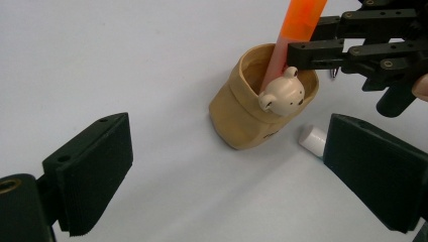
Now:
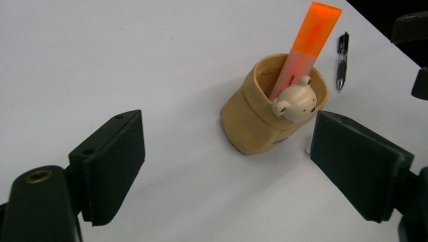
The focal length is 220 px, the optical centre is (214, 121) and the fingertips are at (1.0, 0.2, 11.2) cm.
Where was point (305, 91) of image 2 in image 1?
[292, 83]
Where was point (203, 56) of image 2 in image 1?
[190, 50]
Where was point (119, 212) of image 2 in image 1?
[100, 220]
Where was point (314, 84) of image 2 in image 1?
[301, 75]
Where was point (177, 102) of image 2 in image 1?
[164, 98]
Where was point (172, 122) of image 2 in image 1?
[159, 120]
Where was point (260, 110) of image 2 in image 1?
[248, 104]
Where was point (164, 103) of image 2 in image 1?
[151, 100]
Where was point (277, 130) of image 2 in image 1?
[265, 124]
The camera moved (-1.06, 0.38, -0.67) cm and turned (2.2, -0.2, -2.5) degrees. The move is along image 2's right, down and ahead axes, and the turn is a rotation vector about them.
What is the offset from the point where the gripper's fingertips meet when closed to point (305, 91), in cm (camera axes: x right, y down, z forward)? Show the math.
Match in image 1: (292, 83)
Lens distortion: small
With the camera's turn undone = (292, 83) rotated by (-2.2, 0.2, 2.5) degrees = (294, 95)
Shift in x = 294 - 305 = -11 px
Pixels from centre = 294 - 214 = 80 px
Depth = (focal length * move right - pixels from centre * move ahead) / shift = (220 * (-1.06) - 80 * (-0.67)) / (-11) = (-233.2 - (-53.6)) / (-11) = -179.6 / (-11) = 16.3 cm
Right of the camera = (x - centre x) * depth / focal length = (305 - 214) * 16.3 / 220 = 6.7 cm
Down from the camera = (y - centre y) * depth / focal length = (91 - 121) * 16.3 / 220 = -2.2 cm
From the fingertips = (right, down, depth) - fingertips = (6.7, -2.2, 16.3) - (1.0, 0.2, 11.2) = (5.7, -2.4, 5.1) cm
Between the fingers? no
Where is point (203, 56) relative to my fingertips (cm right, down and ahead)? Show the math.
Match in image 1: (190, 50)
Lens distortion: small
With the camera's turn undone = (190, 50) rotated by (-2.2, 0.2, 2.5) degrees = (194, 58)
Shift in x = 194 - 203 = -9 px, too small to triangulate
Depth by eye ≈ 28.7 cm
Right of the camera = (x - centre x) * depth / focal length = (203 - 214) * 28.7 / 220 = -1.4 cm
Down from the camera = (y - centre y) * depth / focal length = (56 - 121) * 28.7 / 220 = -8.5 cm
From the fingertips = (right, down, depth) - fingertips = (-1.4, -8.5, 28.7) - (1.0, 0.2, 11.2) = (-2.4, -8.7, 17.5) cm
Between the fingers? no
